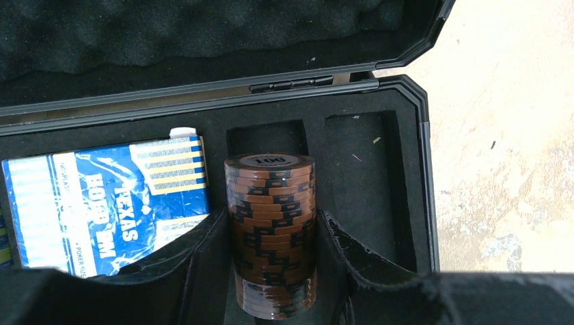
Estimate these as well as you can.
Operator: So how far away from us is the black case located at <406, 170> in this picture? Reply in plain English.
Robot: From the viewpoint of this photo, the black case located at <406, 170> is 16.2 cm away.
Operator: So how far away from us is the point at <156, 63> in this picture? Reply in plain English.
Robot: From the viewpoint of this photo, the point at <156, 63> is 14.3 cm away.
Operator: So how far away from us is the point at <369, 229> in this picture? Reply in plain English.
Robot: From the viewpoint of this photo, the point at <369, 229> is 18.4 cm away.
Operator: So how far away from us is the point at <426, 144> in this picture? Reply in plain English.
Robot: From the viewpoint of this photo, the point at <426, 144> is 16.0 cm away.
